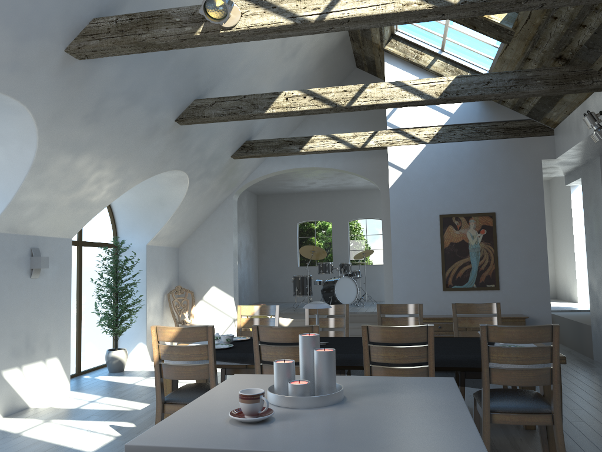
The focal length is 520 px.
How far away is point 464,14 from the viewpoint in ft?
11.8

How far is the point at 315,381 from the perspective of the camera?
201 centimetres

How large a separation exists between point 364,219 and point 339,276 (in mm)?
2767

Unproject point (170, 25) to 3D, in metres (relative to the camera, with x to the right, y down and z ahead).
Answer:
(-0.97, -1.48, 3.86)

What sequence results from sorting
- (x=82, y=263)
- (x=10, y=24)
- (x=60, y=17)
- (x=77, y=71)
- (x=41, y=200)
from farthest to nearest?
(x=82, y=263), (x=41, y=200), (x=77, y=71), (x=60, y=17), (x=10, y=24)

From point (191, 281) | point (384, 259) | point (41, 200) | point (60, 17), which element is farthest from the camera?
point (191, 281)

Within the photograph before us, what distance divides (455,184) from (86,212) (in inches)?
188

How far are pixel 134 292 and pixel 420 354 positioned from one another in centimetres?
583

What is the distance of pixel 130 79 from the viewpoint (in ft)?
15.9

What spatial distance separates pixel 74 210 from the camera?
19.3 ft

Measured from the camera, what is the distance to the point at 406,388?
215 cm

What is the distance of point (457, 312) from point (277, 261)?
9286 mm

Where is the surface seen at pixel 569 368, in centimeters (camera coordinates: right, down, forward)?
(353, 187, 686)

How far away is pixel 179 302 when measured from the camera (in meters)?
8.87

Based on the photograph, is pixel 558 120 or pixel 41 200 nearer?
pixel 41 200

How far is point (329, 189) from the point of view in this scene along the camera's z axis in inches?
542

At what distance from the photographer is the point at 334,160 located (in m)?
8.86

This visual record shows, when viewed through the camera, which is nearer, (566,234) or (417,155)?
(417,155)

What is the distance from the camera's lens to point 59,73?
416 centimetres

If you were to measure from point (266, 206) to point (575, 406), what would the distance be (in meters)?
10.3

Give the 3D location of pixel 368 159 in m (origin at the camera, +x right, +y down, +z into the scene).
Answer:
(1.14, -1.11, 8.75)

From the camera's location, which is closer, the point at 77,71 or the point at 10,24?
the point at 10,24

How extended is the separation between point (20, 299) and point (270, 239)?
29.9 ft
